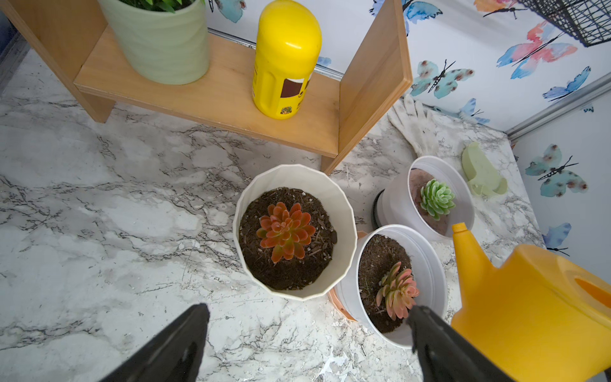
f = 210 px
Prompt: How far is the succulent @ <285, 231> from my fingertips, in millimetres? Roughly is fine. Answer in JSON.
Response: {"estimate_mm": 145}

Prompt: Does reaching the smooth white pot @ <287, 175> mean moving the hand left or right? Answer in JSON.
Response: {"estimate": "left"}

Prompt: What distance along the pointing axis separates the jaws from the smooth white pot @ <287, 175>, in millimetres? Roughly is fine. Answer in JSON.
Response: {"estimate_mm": 187}

